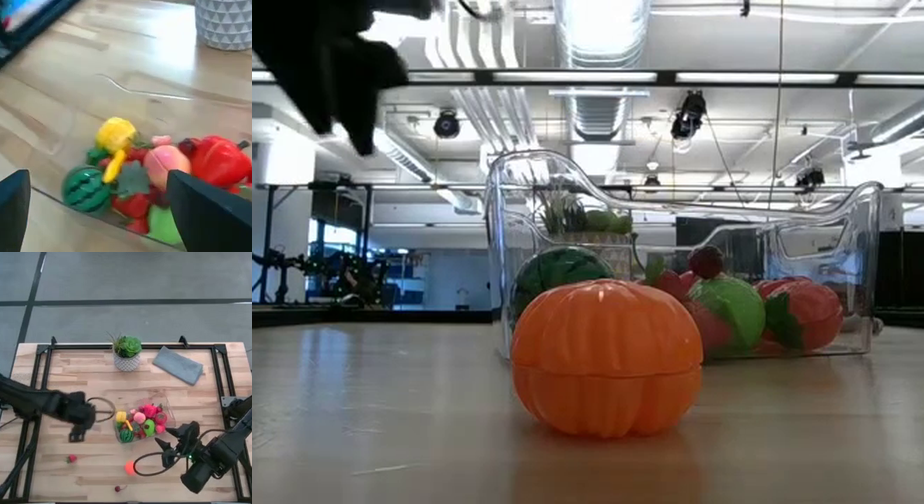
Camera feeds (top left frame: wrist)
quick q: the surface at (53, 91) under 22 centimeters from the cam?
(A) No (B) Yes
A
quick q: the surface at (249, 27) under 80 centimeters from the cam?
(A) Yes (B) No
A
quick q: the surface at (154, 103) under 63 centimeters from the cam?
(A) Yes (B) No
A
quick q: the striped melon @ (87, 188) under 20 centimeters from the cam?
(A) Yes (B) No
B
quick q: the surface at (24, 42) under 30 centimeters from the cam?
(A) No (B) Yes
A
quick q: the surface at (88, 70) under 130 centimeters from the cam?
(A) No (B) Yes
B
